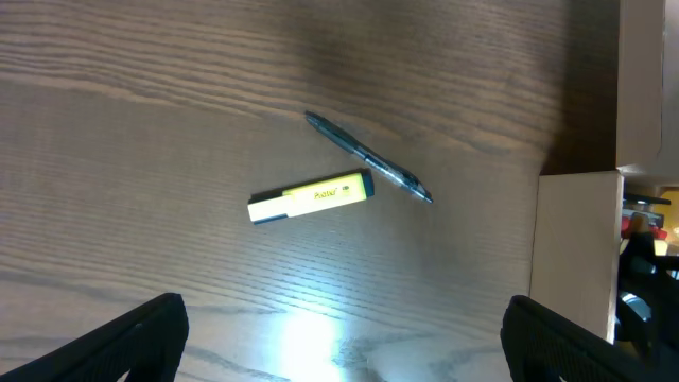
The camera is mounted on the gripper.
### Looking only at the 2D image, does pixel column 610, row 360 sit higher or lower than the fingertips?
In the 2D image, pixel column 610, row 360 appears lower than the fingertips.

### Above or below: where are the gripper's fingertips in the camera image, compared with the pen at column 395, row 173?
In the camera image, the gripper's fingertips are below the pen at column 395, row 173.

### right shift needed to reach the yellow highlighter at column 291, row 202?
no

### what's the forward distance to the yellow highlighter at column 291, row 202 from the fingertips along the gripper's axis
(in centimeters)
Looking down the gripper's axis, the fingertips are behind the yellow highlighter at column 291, row 202 by 20.9cm.

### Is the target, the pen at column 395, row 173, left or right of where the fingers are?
With respect to the fingers, the pen at column 395, row 173 is located on the right.

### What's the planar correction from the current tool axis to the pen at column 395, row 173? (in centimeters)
The sideways and vertical offset from the gripper's axis to the pen at column 395, row 173 is 5.0cm to the right and 5.5cm down.

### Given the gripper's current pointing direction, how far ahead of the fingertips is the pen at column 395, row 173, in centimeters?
Moving straight along its axis, the tool tip reaches the level of the pen at column 395, row 173 after 22.7cm.

